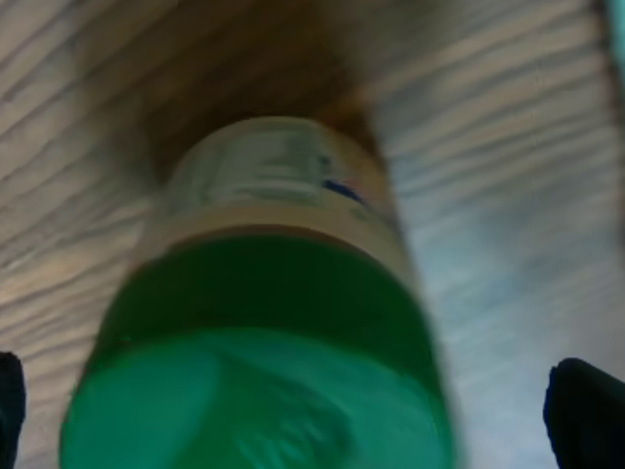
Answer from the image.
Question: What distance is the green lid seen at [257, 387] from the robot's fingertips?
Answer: About 18 millimeters.

